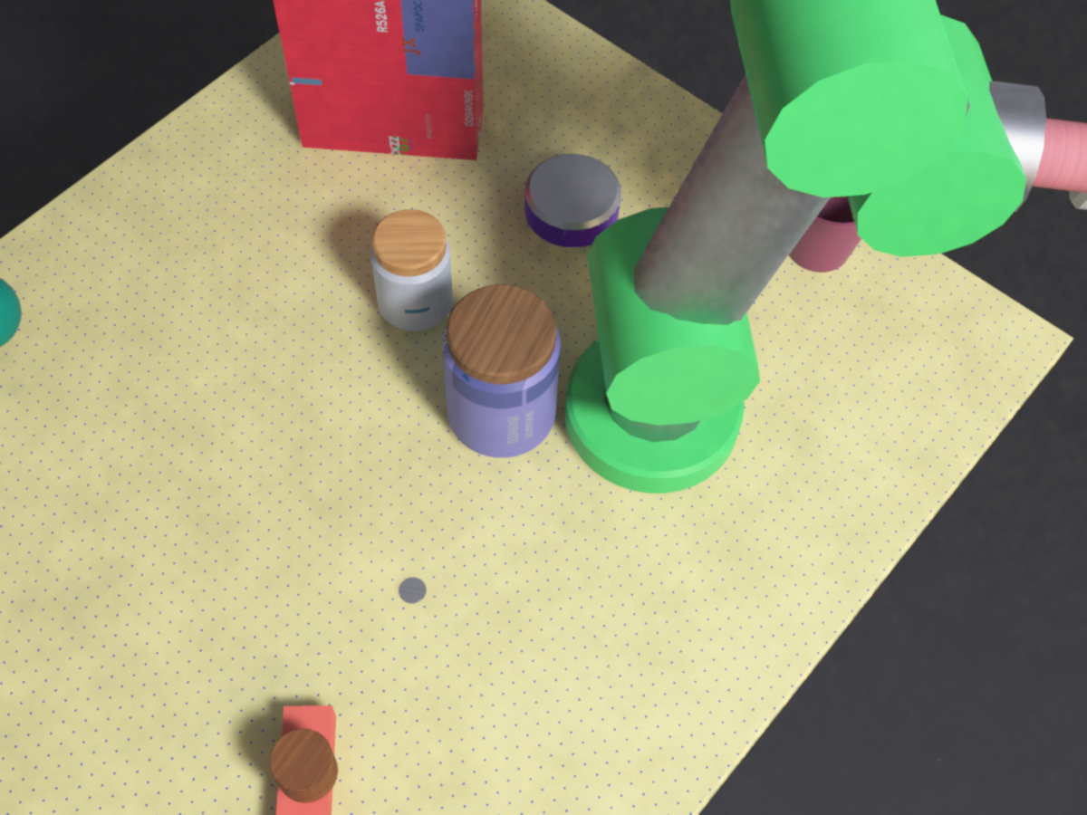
Prompt: From where the camera sits, does the cylinder at [303, 765] lie nearer than the jar at [412, 270]? Yes or no?
Response: Yes.

Prompt: What depth does the camera see the can at [572, 199] at?
Response: 116.6 cm.

Prompt: Is the spot at pixel [804, 14] nearer the camera than the coin at [412, 590] is? Yes or no?
Response: Yes.

Prompt: The spot at pixel [320, 258] nearer to the lens than the spot at pixel [1062, 116]? Yes or no?
Response: Yes.

